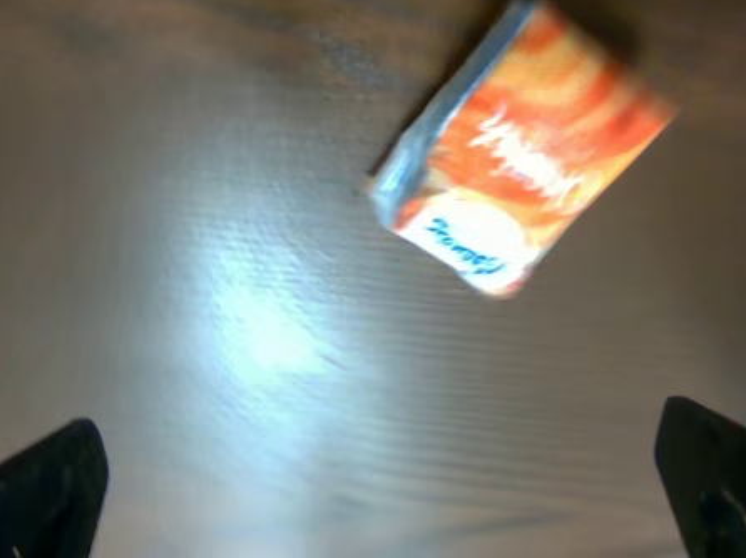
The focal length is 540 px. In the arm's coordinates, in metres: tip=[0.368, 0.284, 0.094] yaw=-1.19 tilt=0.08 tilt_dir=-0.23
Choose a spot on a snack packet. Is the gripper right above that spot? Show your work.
Snack packet: pixel (542, 117)
Going straight down, the gripper lands at: (355, 248)
Error right in the image ≈ 0.050 m
Error up in the image ≈ 0.050 m
Image right, in the arm's axes = (cos(yaw), sin(yaw)) = (cos(-1.19), sin(-1.19)) = (0.372, -0.928)
Image up, in the arm's axes = (-sin(yaw), cos(yaw)) = (0.928, 0.372)
Move = error right × image right + error up × image up = 0.050 × (0.372, -0.928) + 0.050 × (0.928, 0.372) = (0.065, -0.028) m
Goal = tip + move = (0.368, 0.284) + (0.065, -0.028) = (0.433, 0.256) m
Distance to move = √(0.065² + (-0.028)²) = 0.071 m
Lined up (within 0.02 m)? 0.071 ≥ 0.02, so no
